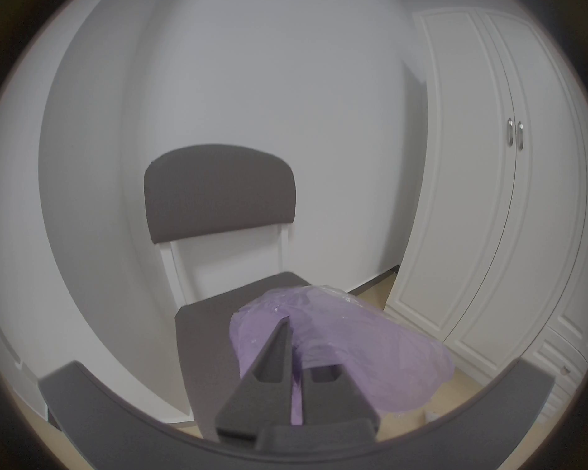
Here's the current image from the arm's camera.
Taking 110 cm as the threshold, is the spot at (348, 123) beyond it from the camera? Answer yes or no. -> no
